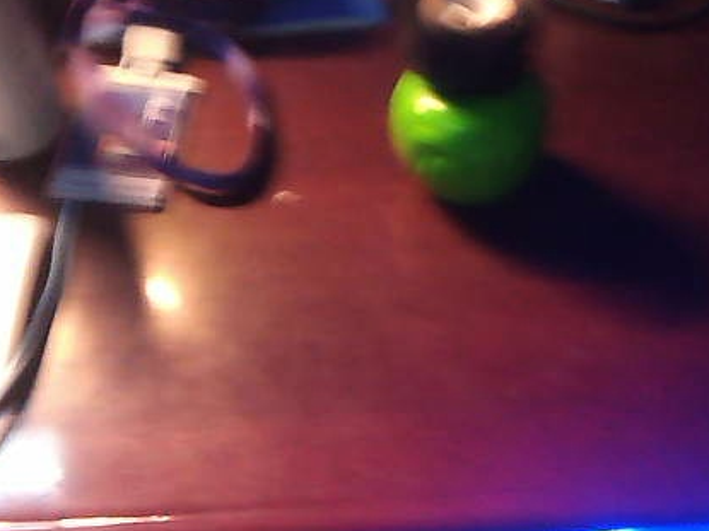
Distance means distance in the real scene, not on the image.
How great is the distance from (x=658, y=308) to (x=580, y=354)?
51mm

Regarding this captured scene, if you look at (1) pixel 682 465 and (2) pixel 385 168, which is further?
(2) pixel 385 168

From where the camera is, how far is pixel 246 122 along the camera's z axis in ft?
1.539

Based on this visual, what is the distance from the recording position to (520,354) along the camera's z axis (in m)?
0.365

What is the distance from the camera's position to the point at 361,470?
33.3 cm

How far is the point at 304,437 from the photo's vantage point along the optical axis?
34.4 centimetres

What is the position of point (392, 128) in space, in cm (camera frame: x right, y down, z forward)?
(2.3, -8.2, 46.4)

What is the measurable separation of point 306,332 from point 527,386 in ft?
0.356

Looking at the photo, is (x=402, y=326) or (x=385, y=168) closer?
(x=402, y=326)

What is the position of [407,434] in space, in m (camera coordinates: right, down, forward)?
(0.023, 0.075, 0.343)

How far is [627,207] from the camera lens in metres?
0.418

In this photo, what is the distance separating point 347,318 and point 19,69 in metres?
0.213

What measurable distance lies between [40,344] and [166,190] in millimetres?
105

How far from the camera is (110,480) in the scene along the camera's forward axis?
1.103 ft

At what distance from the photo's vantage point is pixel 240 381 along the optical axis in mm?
363

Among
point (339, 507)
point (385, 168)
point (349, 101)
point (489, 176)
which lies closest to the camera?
point (339, 507)

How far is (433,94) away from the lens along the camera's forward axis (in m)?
0.377

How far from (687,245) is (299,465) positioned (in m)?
0.232

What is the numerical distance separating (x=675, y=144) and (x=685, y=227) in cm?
6.6

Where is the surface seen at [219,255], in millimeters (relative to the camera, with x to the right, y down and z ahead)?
(-69, -5, 408)

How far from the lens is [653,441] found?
1.097 ft

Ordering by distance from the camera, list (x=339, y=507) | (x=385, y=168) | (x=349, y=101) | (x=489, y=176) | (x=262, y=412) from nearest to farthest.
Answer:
1. (x=339, y=507)
2. (x=262, y=412)
3. (x=489, y=176)
4. (x=385, y=168)
5. (x=349, y=101)

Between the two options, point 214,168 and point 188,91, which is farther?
point 188,91
